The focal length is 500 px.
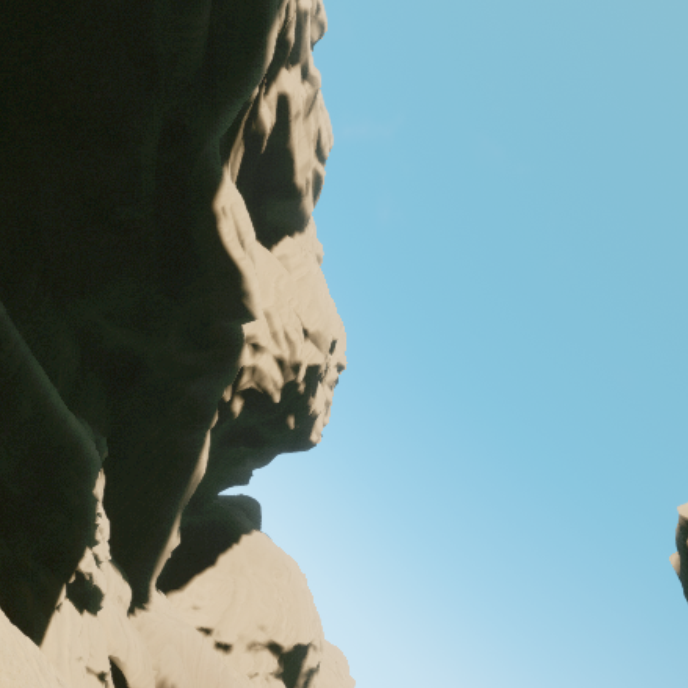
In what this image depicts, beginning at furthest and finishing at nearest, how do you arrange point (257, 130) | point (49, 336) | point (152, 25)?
point (257, 130)
point (49, 336)
point (152, 25)

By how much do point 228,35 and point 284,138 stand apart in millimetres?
25319

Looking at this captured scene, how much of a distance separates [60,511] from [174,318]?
11.9 m

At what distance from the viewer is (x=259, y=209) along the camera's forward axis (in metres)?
48.8

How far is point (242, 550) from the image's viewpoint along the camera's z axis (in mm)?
43950

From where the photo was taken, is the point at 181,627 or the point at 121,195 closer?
the point at 121,195

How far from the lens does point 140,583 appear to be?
30.2m

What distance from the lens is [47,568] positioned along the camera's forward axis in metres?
16.4

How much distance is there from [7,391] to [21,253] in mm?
5238

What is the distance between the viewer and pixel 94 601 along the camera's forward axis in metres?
19.2

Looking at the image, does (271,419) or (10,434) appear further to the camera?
(271,419)

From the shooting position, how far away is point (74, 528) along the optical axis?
17294 millimetres

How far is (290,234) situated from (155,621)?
37.4 metres

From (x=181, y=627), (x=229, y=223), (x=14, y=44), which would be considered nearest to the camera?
(x=14, y=44)

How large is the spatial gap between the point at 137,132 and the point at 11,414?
35.2 ft

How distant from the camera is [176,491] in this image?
32.1m

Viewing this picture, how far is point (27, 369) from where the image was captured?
615 inches

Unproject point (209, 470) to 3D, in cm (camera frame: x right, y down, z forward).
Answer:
(-1244, 1148, 4497)

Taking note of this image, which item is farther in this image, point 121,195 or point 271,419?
point 271,419

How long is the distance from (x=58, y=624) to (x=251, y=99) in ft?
105

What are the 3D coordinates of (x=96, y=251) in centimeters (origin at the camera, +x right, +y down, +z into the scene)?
(-1025, -380, 1999)

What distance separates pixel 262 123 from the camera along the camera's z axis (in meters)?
40.7

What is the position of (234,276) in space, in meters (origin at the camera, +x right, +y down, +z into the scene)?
(-6.01, -3.63, 26.54)
